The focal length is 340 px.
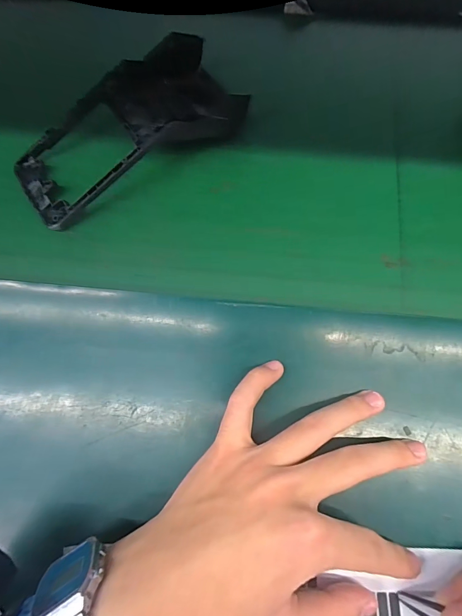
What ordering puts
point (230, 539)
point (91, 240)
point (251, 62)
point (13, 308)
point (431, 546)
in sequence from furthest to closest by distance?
point (251, 62) > point (91, 240) > point (13, 308) > point (431, 546) > point (230, 539)

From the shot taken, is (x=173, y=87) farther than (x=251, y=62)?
No

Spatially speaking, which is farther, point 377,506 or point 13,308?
point 13,308

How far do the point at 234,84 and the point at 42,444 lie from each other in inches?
13.35

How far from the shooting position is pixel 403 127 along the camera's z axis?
0.945 ft

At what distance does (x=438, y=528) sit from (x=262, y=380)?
5.34 inches

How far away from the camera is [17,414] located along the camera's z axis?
0.222 metres

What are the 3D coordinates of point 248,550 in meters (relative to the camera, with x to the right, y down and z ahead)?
(0.008, 0.110, 0.156)

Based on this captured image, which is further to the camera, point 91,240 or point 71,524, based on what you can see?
point 91,240

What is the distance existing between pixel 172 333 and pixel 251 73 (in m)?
0.268

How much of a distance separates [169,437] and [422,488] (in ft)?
0.520

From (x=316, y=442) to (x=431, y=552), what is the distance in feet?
0.316

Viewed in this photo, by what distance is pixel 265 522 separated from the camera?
0.162m

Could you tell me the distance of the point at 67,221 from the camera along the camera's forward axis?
26.1cm

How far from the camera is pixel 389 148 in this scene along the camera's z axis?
0.930ft

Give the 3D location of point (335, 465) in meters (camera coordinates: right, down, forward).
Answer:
(0.056, 0.084, 0.185)

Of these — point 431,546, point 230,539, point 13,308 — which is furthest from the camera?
point 13,308

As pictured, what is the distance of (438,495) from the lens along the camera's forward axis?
0.209 m

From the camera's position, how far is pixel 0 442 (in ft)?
0.724

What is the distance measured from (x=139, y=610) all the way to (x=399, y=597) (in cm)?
14.6

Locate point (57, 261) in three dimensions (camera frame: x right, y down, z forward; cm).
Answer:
(-12.5, -3.3, 24.7)

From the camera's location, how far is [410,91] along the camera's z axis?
0.304 m

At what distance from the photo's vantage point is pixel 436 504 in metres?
0.208
